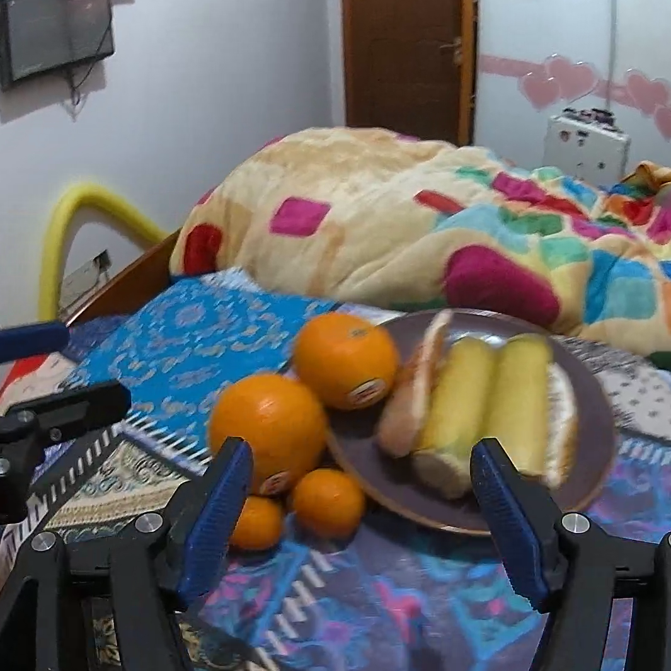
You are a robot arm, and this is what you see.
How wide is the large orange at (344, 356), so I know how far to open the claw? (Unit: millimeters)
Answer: 60 mm.
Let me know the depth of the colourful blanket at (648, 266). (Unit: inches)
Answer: 18.8 in.
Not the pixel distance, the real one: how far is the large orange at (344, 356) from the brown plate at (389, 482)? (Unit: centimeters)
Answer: 7.2 cm.
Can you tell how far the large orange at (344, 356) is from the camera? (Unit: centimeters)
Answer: 21.1 cm.
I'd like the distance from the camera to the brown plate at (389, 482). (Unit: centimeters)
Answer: 19.9 cm.
